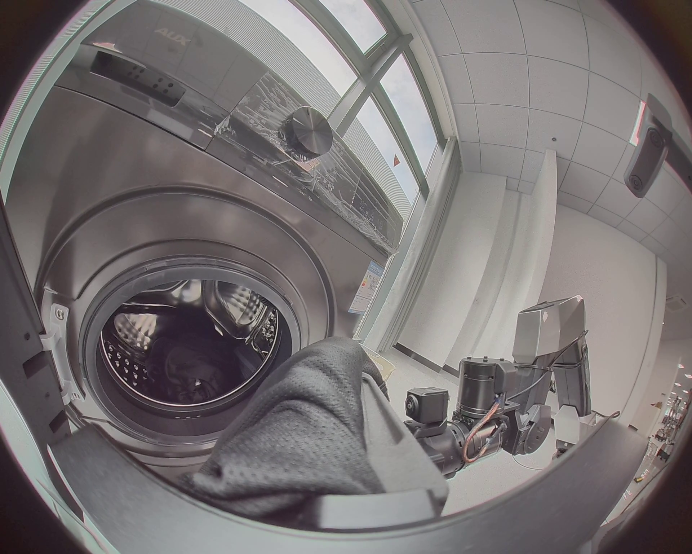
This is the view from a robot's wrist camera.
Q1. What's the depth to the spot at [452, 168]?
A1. ~2.01 metres

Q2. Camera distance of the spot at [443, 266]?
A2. ~2.32 metres

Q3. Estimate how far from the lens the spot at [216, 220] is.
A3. ~0.16 metres

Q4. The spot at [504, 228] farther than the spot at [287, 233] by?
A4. ~1.81 metres

